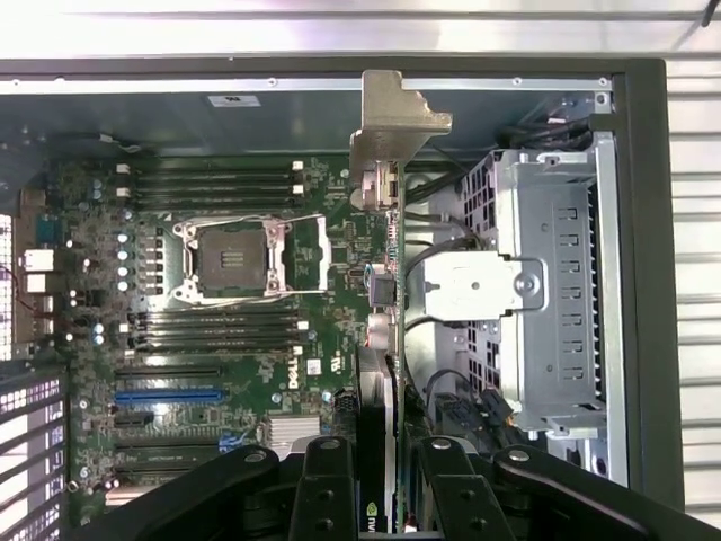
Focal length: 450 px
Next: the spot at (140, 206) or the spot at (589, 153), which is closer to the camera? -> The closer one is the spot at (589, 153).
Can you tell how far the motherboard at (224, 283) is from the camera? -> 38.2 centimetres, roughly.
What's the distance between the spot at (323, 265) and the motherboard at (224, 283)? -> ~8.7 centimetres
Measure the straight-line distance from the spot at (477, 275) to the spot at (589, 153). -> Straight line: 10.3 centimetres.
